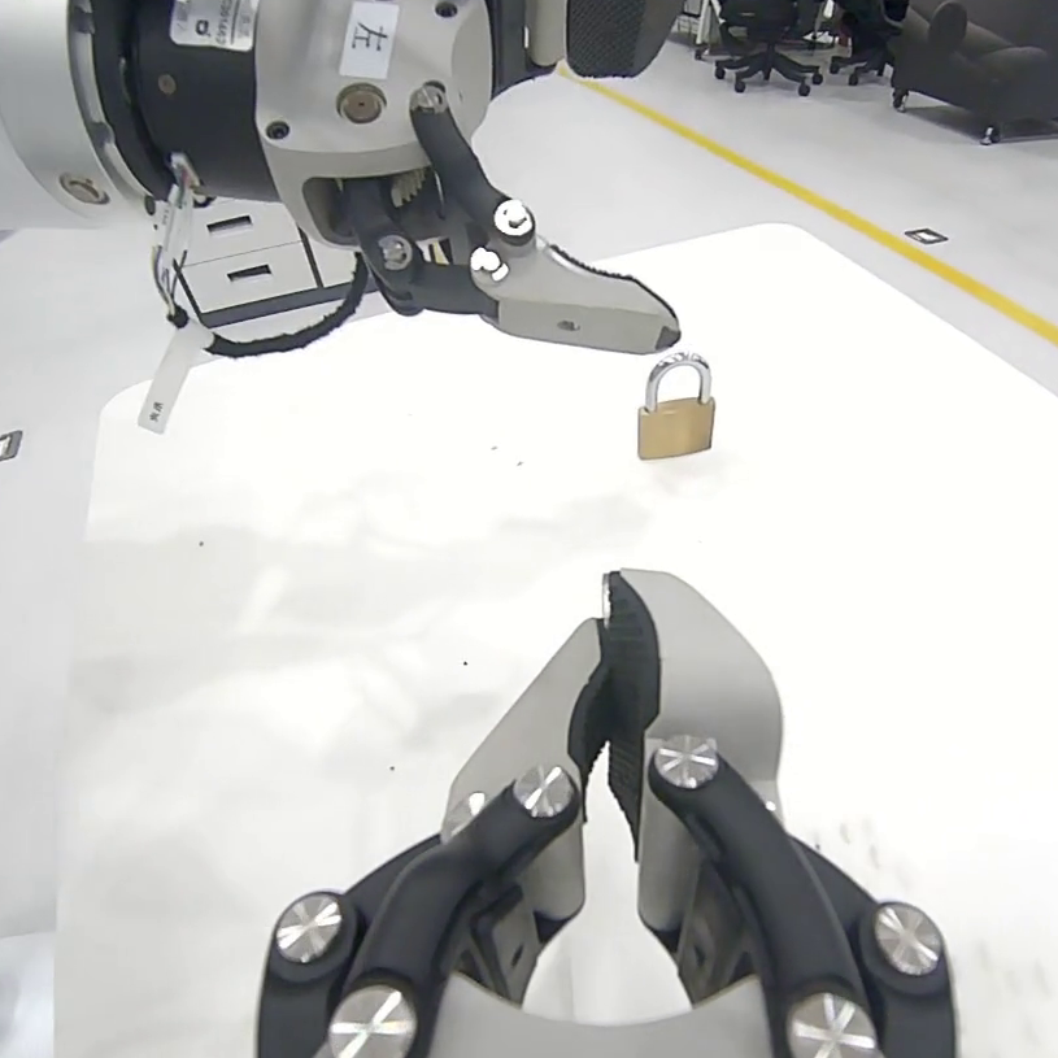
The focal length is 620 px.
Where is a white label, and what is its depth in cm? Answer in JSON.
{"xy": [217, 0], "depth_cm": 14.1}
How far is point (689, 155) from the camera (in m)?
2.700
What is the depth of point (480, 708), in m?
0.275
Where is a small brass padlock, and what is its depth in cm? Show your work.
Pixel: (679, 423)
Opposite edges: (643, 405), (714, 405)
Span in the image = 714 − 643 = 71 px
Physical span ≈ 4.1 cm
Distance = focal length × physical span / span in the image = 620 × 4.1 / 71 = 35.8 cm
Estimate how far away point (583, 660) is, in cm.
10.8
